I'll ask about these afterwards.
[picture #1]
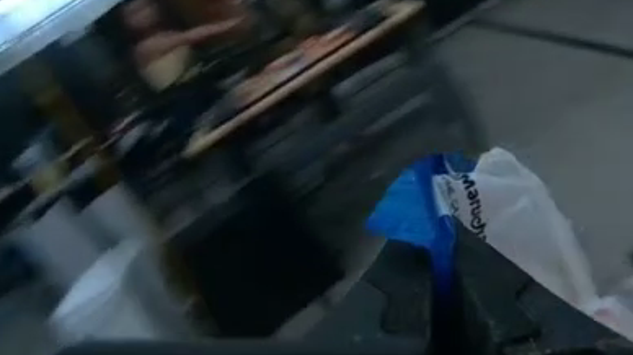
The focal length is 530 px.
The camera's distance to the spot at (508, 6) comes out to 4.51m.
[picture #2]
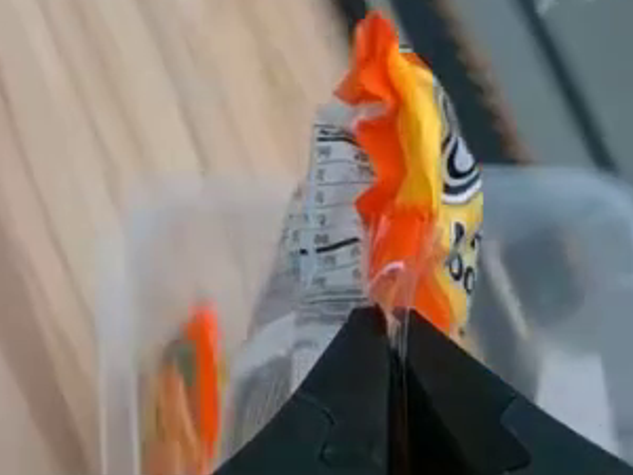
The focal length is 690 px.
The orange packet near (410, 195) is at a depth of 0.12m.
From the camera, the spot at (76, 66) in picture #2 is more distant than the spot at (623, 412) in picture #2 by 0.08m.
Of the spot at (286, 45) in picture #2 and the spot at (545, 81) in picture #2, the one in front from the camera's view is the spot at (286, 45) in picture #2.
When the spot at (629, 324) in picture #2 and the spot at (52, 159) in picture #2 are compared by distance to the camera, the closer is the spot at (629, 324) in picture #2.
